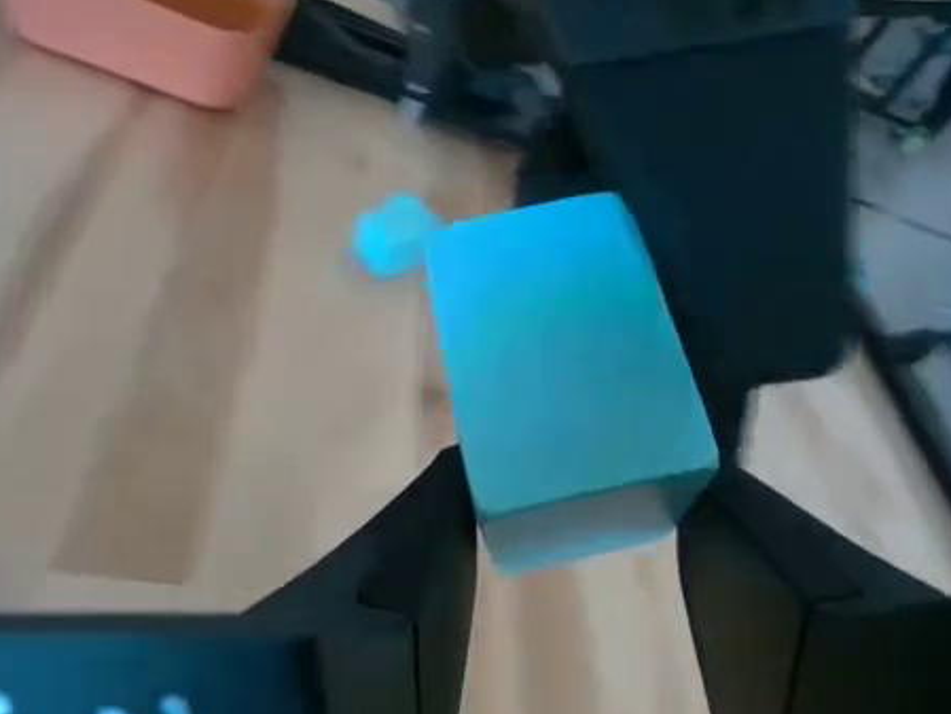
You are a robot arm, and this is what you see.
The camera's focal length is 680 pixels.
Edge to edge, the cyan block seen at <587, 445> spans 0.029 metres.
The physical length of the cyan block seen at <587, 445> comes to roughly 0.050 metres.
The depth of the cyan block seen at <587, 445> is 0.081 metres.
